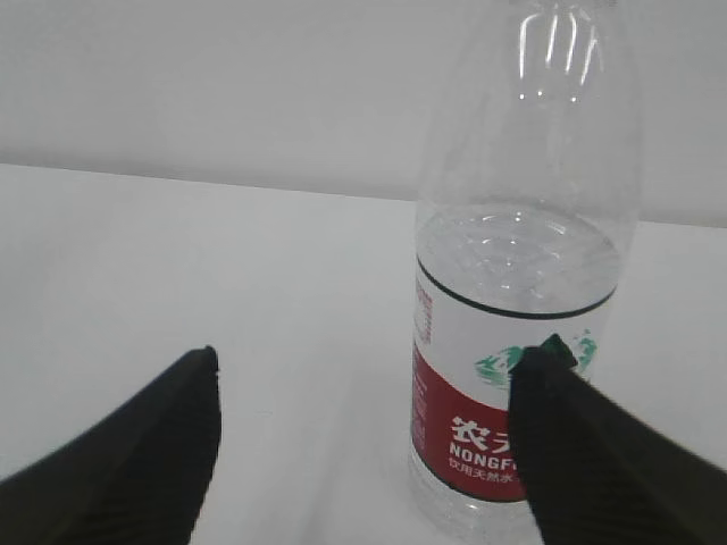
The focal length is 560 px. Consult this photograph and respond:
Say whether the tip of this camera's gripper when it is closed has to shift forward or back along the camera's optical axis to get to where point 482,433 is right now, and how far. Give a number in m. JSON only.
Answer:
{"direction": "forward", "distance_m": 0.063}

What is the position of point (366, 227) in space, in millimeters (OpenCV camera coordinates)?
(0, -18, 423)

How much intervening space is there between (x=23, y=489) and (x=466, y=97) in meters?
0.385

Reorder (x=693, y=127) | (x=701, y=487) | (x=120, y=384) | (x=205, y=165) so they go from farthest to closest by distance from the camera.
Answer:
(x=205, y=165)
(x=693, y=127)
(x=120, y=384)
(x=701, y=487)

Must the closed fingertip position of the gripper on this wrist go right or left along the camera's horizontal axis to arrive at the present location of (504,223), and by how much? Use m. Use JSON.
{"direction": "right", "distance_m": 0.039}

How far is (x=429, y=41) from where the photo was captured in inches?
15.38

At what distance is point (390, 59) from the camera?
40.4cm

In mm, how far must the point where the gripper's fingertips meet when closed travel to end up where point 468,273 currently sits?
52

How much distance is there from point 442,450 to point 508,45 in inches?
11.26

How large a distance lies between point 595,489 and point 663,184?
39.0cm

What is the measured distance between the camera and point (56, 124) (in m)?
0.503

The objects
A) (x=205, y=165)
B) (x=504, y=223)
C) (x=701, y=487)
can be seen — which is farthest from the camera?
(x=205, y=165)

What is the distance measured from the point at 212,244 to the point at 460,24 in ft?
0.764

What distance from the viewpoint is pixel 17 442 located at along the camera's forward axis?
0.272m

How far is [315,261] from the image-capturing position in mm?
390

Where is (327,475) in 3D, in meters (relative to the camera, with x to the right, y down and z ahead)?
(-0.017, 0.101, 0.253)

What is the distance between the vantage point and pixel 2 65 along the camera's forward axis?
0.477 metres

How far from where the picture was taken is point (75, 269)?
389mm

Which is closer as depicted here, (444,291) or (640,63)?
(444,291)

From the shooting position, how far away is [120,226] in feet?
1.421

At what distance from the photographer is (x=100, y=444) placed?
0.265 feet

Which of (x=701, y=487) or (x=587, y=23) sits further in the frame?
(x=587, y=23)

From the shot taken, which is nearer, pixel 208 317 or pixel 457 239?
pixel 457 239

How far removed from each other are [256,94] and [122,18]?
0.113 metres

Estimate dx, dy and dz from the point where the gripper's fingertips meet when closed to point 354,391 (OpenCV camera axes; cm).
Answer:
(-0.5, 4.8, 17.2)

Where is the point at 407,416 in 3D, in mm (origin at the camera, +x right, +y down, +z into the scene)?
(21, 82, 279)

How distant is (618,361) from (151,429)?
0.911 feet
